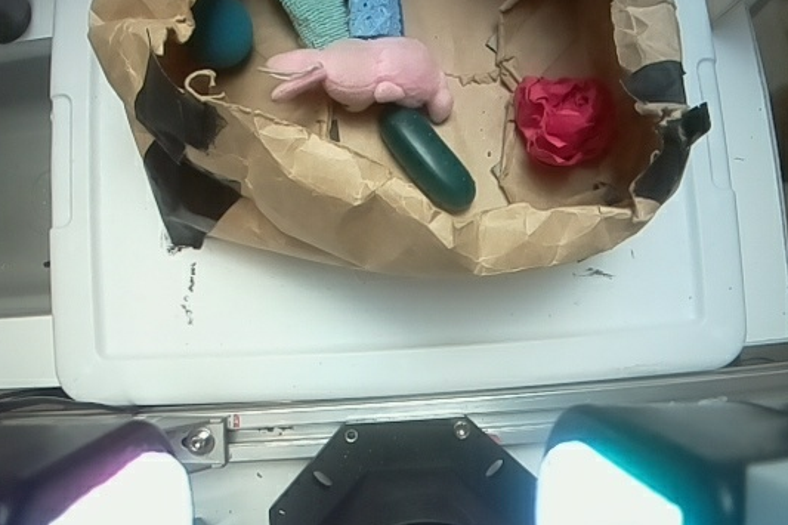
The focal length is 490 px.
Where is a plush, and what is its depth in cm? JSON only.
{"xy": [367, 73], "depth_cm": 25.5}
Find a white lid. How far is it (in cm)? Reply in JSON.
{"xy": [386, 340], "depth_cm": 28.4}
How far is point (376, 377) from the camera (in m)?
0.284
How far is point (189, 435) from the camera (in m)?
0.284
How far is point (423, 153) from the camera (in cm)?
27.1
